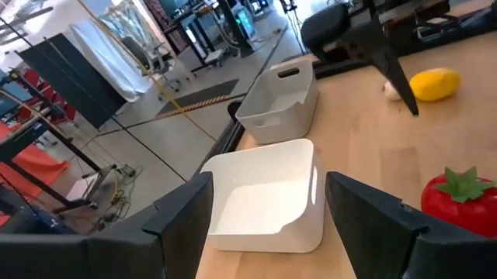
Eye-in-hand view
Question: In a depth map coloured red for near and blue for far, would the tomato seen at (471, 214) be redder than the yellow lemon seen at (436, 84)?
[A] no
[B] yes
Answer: B

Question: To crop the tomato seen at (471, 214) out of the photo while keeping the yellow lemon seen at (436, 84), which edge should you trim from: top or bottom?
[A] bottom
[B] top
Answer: A

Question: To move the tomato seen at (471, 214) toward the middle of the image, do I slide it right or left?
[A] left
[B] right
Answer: A

